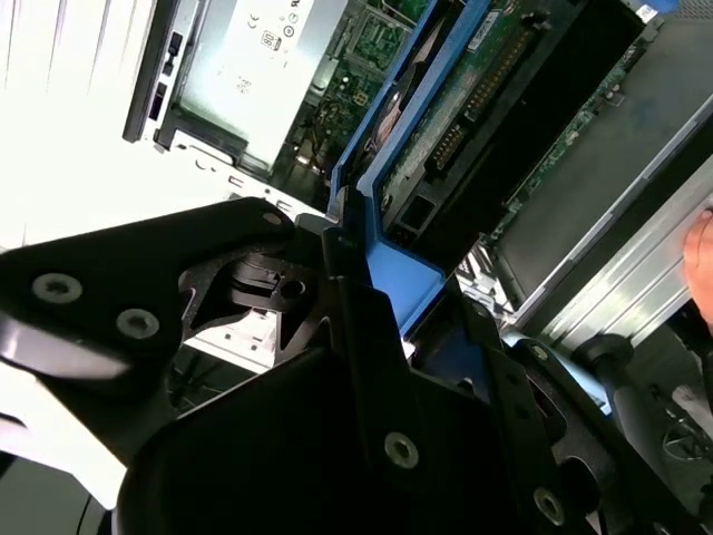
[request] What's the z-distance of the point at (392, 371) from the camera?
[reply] Around 8.0 centimetres.
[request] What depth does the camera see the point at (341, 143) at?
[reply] 45.6 centimetres, roughly.
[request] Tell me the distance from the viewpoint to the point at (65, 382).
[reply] Depth: 6.5 centimetres.
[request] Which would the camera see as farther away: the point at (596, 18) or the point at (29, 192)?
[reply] That's the point at (29, 192).
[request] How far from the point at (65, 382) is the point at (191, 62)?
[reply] 27.9 centimetres or so.
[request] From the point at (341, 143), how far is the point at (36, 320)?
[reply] Just about 41.8 centimetres.
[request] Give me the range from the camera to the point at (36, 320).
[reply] Its depth is about 6.1 centimetres.
